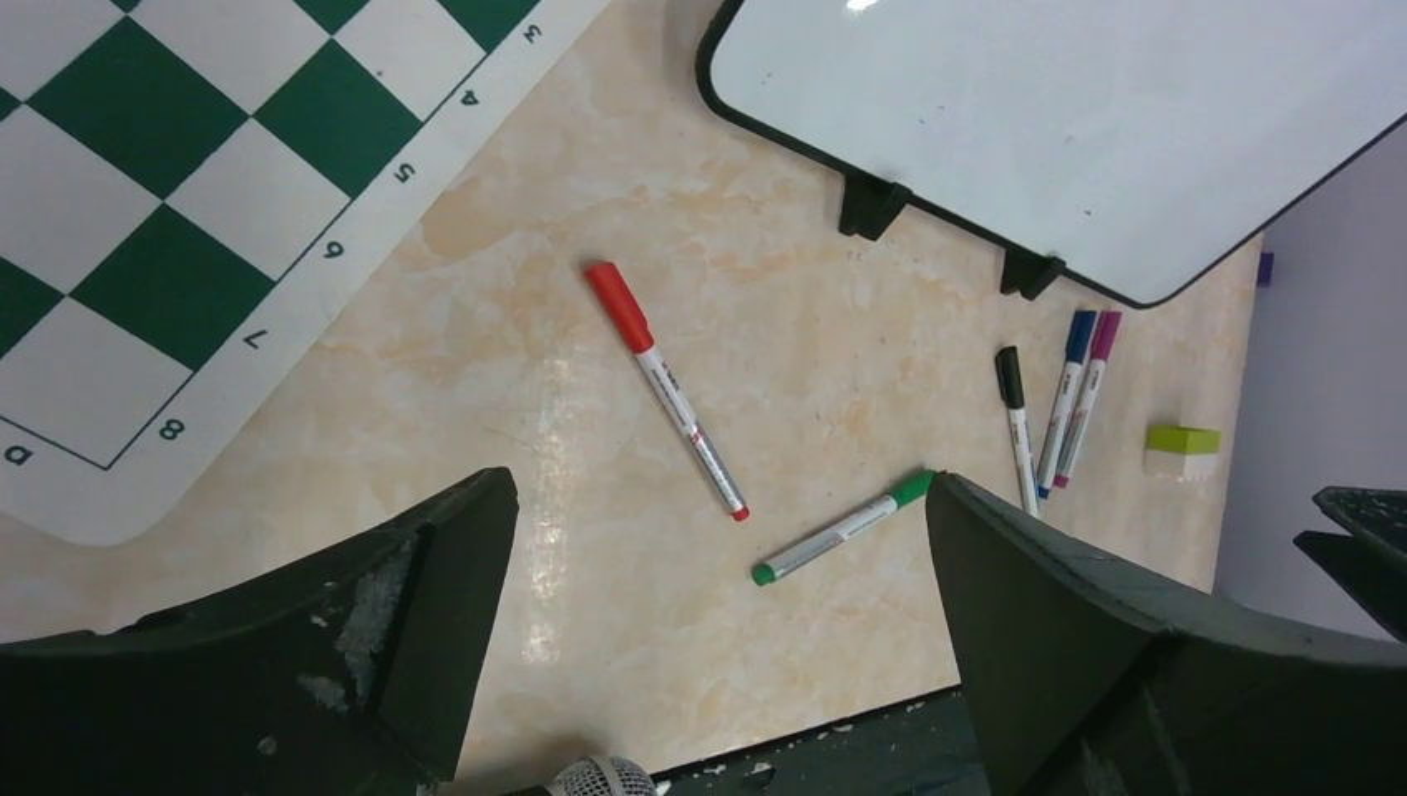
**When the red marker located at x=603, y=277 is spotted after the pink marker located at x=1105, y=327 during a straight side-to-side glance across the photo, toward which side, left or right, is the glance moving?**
Left.

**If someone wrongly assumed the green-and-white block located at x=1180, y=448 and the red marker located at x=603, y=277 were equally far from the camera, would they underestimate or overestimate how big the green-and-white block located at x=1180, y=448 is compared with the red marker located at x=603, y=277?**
Underestimate.

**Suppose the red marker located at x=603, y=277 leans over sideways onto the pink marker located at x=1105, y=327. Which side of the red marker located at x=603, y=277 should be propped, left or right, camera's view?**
Right.

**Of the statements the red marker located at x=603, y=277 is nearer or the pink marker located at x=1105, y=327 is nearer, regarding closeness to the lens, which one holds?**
The red marker is nearer.

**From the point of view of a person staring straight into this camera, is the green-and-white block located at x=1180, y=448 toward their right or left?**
Left.

